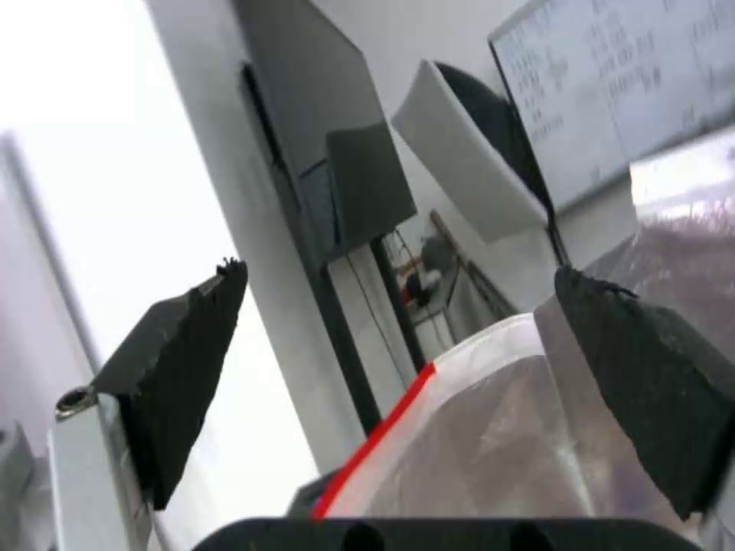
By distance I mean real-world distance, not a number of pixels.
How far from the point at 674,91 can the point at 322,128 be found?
242.5cm

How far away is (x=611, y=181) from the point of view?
2.503m

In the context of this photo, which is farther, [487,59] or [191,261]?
[487,59]

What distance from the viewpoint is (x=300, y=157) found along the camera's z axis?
737mm

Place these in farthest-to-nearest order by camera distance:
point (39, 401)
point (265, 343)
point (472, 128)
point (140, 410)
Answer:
point (472, 128) → point (39, 401) → point (265, 343) → point (140, 410)

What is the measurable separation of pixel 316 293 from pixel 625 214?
98.77 inches

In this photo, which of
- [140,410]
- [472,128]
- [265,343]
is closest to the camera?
[140,410]

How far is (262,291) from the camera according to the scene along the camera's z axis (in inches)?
33.51

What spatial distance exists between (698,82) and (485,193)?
159.8cm

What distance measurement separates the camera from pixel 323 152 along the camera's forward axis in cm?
84.2

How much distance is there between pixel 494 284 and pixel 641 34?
1452mm

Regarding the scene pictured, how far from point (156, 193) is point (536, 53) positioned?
2.375 meters

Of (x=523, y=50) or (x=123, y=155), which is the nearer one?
(x=123, y=155)

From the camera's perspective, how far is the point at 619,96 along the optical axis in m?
2.296

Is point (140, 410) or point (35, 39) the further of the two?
point (35, 39)

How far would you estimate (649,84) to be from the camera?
224.9 centimetres

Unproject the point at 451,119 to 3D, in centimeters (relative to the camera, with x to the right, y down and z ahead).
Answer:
(32.6, -47.2, 148.3)

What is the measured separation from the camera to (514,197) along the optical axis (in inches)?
62.47

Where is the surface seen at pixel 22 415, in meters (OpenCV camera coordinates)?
(-0.999, 0.296, 1.070)

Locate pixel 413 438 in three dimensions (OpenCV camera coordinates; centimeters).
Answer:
(3.1, 8.5, 26.5)

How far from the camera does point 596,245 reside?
2.608 metres

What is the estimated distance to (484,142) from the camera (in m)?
1.490

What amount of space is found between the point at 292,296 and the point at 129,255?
40.5 centimetres
